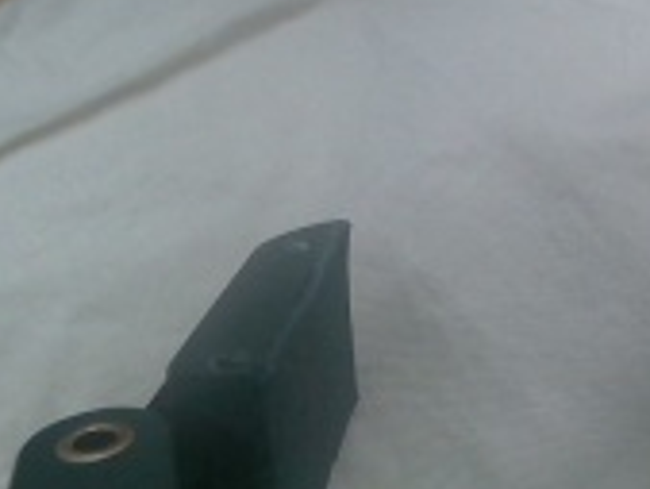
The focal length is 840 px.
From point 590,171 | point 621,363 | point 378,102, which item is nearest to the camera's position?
point 621,363

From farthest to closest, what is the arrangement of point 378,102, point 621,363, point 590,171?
point 378,102, point 590,171, point 621,363

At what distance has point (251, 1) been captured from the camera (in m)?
0.170

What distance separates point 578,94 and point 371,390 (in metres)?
0.067

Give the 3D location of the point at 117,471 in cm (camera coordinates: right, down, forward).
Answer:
(-1.4, 1.6, 6.3)

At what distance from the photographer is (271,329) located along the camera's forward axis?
0.076 meters

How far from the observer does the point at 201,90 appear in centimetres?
15.9

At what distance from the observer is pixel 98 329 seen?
12.4cm

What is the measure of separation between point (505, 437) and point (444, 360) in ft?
0.045

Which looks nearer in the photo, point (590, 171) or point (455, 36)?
point (590, 171)

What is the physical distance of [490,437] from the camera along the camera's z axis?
9.8 centimetres

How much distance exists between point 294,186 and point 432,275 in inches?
1.25

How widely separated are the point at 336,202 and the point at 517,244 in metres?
0.030

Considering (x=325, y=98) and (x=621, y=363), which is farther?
(x=325, y=98)

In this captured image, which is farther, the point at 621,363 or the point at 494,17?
the point at 494,17

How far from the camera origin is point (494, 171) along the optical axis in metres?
0.127

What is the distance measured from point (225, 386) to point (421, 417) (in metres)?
0.038

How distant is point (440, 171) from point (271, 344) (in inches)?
2.51

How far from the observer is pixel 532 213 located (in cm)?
12.0

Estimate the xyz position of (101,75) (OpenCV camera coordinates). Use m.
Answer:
(-0.040, -0.031, 0.165)

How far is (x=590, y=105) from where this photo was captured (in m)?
0.135

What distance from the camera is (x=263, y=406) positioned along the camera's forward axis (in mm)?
70

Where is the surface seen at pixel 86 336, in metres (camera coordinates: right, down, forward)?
(-0.032, 0.013, 0.123)
